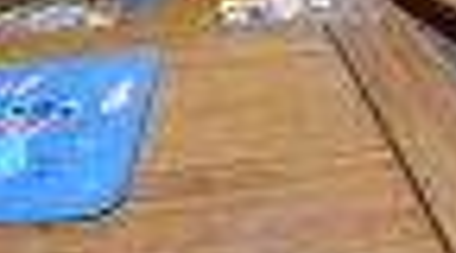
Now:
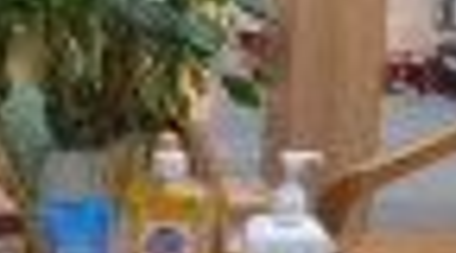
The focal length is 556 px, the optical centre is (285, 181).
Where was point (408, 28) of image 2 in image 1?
out of view
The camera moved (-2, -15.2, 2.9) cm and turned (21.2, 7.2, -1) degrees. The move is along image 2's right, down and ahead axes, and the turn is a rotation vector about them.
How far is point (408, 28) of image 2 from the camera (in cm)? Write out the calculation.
Same point in image 1: out of view, so can't triangulate
Depth by eye ≈ 763.8 cm
